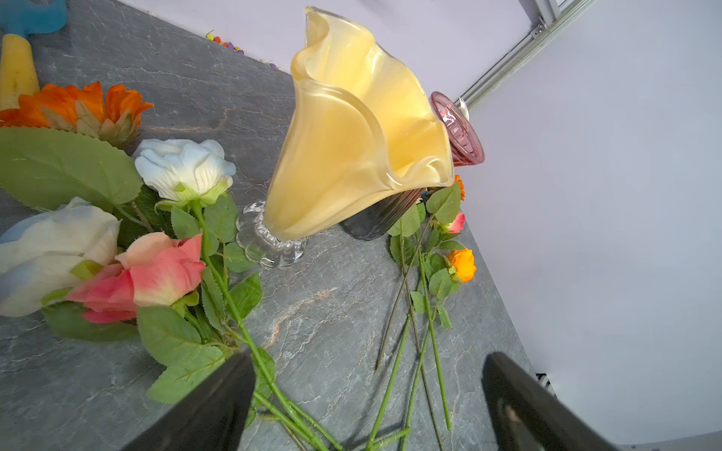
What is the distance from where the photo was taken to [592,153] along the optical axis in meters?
0.56

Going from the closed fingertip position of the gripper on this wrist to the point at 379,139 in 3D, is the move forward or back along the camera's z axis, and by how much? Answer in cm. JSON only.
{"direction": "forward", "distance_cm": 4.9}

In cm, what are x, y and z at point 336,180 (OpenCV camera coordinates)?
(-1.9, -2.8, 18.1)

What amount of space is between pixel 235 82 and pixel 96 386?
38.6 centimetres

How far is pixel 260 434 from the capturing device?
23.5cm

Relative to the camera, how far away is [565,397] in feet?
1.93

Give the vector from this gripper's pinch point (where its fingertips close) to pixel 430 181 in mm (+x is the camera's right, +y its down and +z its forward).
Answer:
(48, -78, 86)

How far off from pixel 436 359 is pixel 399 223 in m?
0.21

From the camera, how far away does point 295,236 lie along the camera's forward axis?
270 mm

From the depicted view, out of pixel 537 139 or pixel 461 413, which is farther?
pixel 537 139

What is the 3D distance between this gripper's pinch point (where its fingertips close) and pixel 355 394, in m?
0.26

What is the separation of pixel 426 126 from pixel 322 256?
218 millimetres

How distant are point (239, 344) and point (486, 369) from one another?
0.776 feet

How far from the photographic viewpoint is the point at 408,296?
43.5cm

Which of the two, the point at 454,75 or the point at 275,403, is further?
the point at 454,75

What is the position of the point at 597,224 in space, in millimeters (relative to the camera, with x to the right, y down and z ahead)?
(512, 5, 555)

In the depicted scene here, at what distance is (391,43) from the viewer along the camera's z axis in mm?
554

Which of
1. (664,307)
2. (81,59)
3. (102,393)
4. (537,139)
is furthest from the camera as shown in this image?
(537,139)

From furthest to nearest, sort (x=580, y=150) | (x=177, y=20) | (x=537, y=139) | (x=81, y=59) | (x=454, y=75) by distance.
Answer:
(x=454, y=75), (x=537, y=139), (x=580, y=150), (x=177, y=20), (x=81, y=59)

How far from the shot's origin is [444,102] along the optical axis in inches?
12.73

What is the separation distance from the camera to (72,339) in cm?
17.9

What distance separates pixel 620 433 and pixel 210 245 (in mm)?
825

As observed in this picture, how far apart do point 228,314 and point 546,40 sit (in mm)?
868

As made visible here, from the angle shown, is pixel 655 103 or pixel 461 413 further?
pixel 655 103

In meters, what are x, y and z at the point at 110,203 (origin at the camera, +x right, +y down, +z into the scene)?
(-0.220, -0.015, 0.220)

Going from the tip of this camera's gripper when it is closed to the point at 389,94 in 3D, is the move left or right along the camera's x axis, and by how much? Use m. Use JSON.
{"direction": "right", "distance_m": 0.024}

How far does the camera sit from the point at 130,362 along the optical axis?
0.668 ft
